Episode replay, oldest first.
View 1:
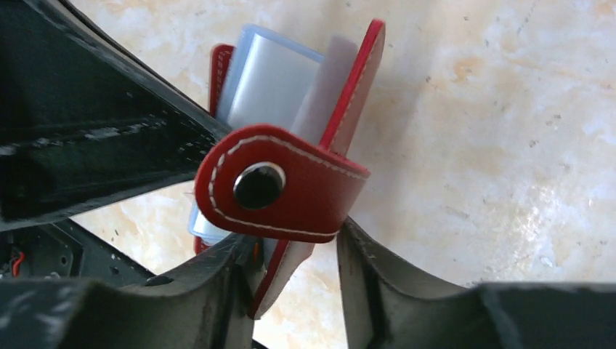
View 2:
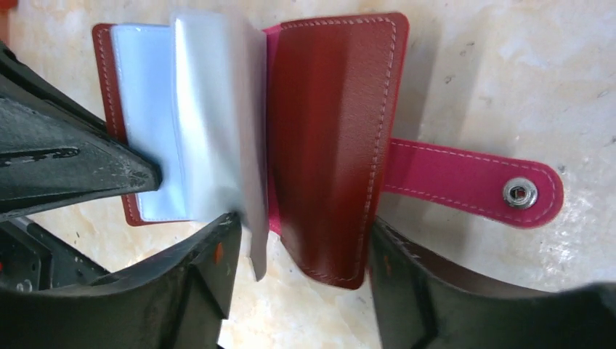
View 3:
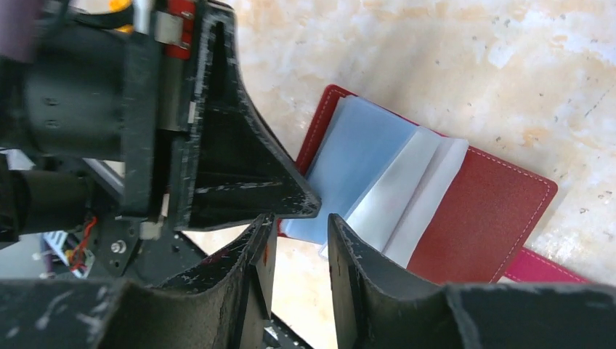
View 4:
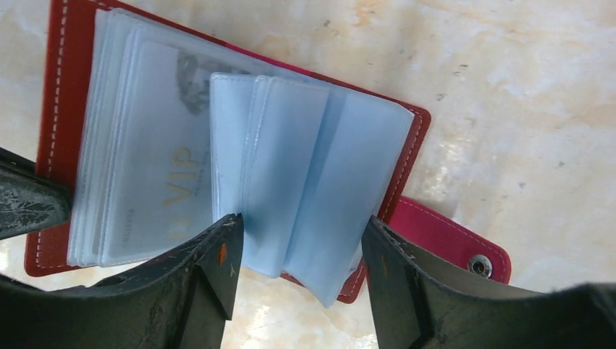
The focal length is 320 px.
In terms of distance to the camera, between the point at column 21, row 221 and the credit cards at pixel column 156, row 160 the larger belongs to the credit cards at pixel column 156, row 160.
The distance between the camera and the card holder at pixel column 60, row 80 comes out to 3.9 in.
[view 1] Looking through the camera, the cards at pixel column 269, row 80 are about 4.9 in away.
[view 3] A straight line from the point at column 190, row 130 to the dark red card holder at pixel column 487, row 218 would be 7.1 in long.
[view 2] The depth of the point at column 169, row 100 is 5.8 in.
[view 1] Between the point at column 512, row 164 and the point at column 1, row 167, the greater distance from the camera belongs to the point at column 512, row 164.
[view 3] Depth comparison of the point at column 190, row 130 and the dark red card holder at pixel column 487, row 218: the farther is the dark red card holder at pixel column 487, row 218.
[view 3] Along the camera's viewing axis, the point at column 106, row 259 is 12.9 in out.
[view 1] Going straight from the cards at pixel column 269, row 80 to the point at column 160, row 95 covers 1.6 in.
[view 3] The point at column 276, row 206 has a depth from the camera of 7.0 in.
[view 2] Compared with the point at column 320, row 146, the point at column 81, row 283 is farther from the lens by 5.5 in.
